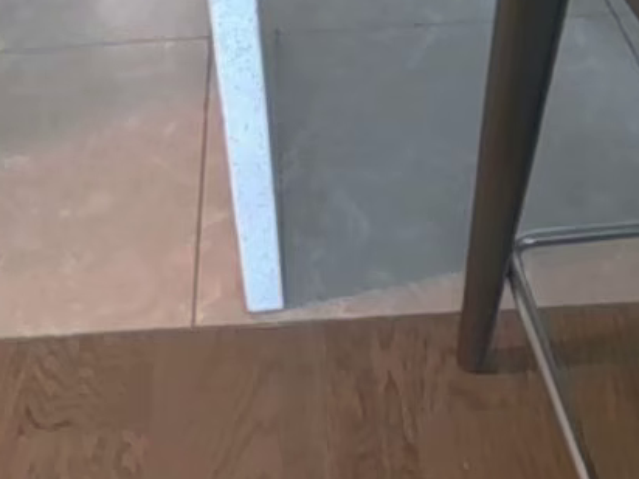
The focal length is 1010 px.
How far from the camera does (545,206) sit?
46.86 inches

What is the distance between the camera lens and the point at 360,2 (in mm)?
1549

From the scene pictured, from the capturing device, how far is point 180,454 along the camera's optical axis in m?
0.93

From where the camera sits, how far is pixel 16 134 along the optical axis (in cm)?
132.6

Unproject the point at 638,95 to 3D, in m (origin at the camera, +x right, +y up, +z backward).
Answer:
(0.415, 0.186, -1.342)

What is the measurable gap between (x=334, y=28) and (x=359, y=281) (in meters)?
0.53

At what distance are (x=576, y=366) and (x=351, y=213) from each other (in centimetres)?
32.6

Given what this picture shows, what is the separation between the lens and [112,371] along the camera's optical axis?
3.324ft

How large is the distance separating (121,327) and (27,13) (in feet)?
2.34

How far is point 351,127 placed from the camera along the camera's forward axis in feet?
4.31

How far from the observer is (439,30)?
4.878 feet

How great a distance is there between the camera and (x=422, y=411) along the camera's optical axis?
3.169 feet

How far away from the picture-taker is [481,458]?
36.34 inches

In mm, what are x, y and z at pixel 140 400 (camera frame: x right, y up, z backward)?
(-178, -161, -984)

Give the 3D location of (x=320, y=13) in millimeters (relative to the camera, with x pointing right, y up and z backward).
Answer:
(-1, 336, -1530)

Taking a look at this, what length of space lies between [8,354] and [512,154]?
56.4 cm

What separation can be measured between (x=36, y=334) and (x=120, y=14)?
26.20 inches
